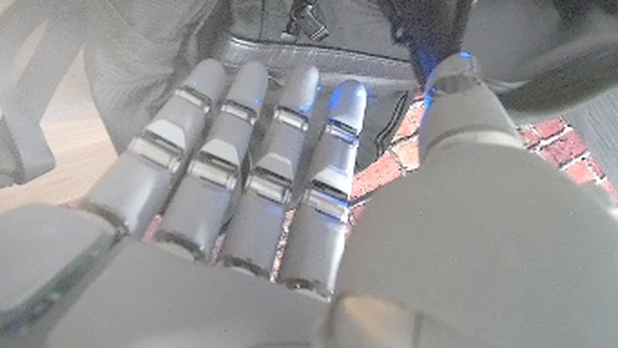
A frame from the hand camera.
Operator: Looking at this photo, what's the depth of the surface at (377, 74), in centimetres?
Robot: approx. 34.6cm
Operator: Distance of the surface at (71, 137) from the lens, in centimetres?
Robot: approx. 43.1cm
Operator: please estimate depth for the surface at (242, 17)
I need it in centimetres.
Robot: approx. 21.9cm
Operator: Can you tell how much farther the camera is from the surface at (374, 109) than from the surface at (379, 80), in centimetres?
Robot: approx. 9.4cm
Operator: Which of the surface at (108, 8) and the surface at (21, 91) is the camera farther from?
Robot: the surface at (21, 91)
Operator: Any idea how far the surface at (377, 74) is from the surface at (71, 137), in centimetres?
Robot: approx. 33.7cm
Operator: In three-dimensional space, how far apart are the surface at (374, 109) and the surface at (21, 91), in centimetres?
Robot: approx. 33.1cm
